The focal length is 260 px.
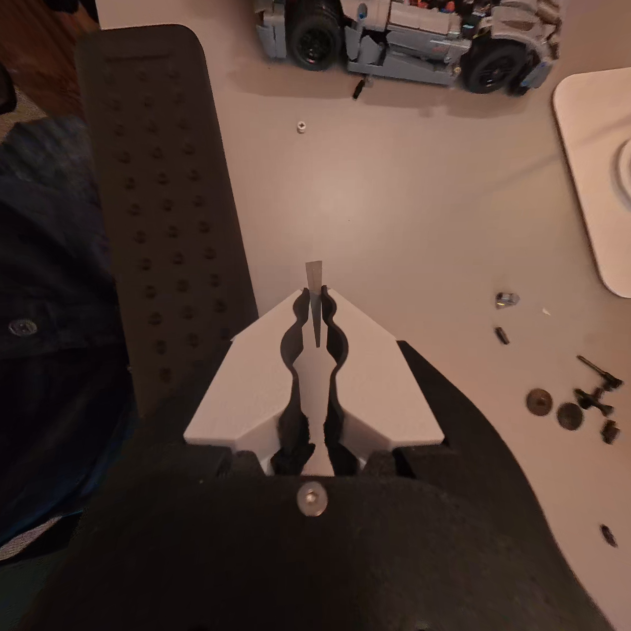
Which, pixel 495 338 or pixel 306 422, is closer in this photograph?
pixel 306 422

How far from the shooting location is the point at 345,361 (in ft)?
0.281

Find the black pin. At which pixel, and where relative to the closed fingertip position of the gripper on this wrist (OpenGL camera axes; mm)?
(358, 90), offset (38, 191, -90)

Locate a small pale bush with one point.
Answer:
(300, 127)

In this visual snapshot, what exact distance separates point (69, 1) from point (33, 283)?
31.6cm

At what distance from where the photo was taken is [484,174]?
25.2 centimetres

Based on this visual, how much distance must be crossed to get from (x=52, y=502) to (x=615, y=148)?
0.635m

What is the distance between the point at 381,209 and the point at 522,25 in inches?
6.78

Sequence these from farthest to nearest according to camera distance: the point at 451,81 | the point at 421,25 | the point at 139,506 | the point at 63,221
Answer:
the point at 63,221, the point at 451,81, the point at 421,25, the point at 139,506

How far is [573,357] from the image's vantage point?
0.244m

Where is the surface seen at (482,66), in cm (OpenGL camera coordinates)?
(14.5, 21.6, -23.0)

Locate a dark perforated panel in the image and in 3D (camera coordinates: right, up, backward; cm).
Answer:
(164, 204), at (-11.7, 8.6, -20.5)

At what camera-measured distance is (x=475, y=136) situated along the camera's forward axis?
25.4cm

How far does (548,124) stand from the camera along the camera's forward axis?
26.1 centimetres

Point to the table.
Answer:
[375, 204]

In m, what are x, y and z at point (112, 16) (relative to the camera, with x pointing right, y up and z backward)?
(-0.178, 0.262, -0.232)

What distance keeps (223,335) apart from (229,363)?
126 millimetres

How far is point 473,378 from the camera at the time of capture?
0.774ft

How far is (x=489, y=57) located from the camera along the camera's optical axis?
0.727 feet

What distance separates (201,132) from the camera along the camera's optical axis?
0.214 meters

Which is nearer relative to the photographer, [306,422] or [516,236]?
[306,422]
